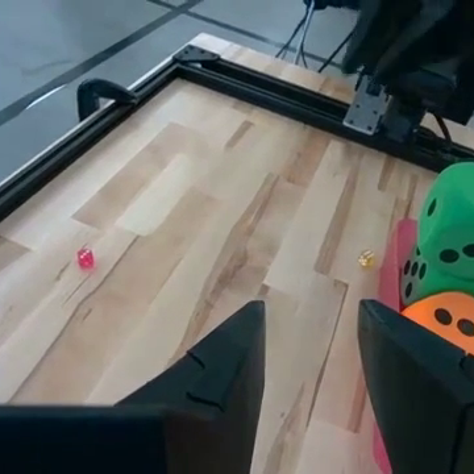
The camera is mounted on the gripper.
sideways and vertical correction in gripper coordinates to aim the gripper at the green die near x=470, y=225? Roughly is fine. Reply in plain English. In the gripper frame, pointing the fingers straight at the green die near x=470, y=225 calls for a shift of 15 centimetres right and 5 centimetres down.
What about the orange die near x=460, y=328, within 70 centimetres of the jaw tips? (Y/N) Y
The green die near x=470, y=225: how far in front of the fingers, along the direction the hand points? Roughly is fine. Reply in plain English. Along where the gripper points, the separation between its tips and the green die near x=470, y=225 is 23 centimetres.
